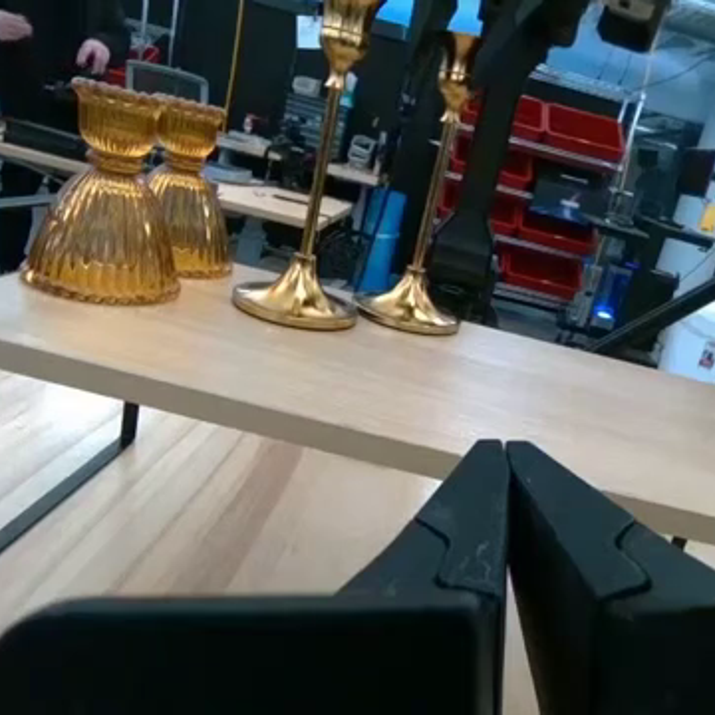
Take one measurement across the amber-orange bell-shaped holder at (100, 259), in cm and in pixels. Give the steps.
True size: about 9.6 cm
Opposite edges: (94, 302), (148, 97)
Apparent size = sqrt((148 - 94)^2 + (302 - 97)^2) = 212 px
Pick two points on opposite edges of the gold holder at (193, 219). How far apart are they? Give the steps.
True size: about 9.5 cm
Opposite edges: (183, 101), (192, 277)
Apparent size = sqrt((192 - 183)^2 + (277 - 101)^2) = 176 px
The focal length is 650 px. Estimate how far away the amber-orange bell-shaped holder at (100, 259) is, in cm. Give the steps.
Depth = focal length * true size / apparent size = 650 * 9.6 / 212 = 29.4 cm
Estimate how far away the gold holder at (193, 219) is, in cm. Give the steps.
Depth = focal length * true size / apparent size = 650 * 9.5 / 176 = 35.1 cm
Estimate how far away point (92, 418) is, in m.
0.473
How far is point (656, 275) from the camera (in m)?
3.615
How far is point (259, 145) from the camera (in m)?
3.781
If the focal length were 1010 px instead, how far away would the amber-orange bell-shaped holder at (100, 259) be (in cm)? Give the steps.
Depth = focal length * true size / apparent size = 1010 * 9.6 / 212 = 45.7 cm
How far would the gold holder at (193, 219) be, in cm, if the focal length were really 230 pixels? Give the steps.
Depth = focal length * true size / apparent size = 230 * 9.5 / 176 = 12.4 cm
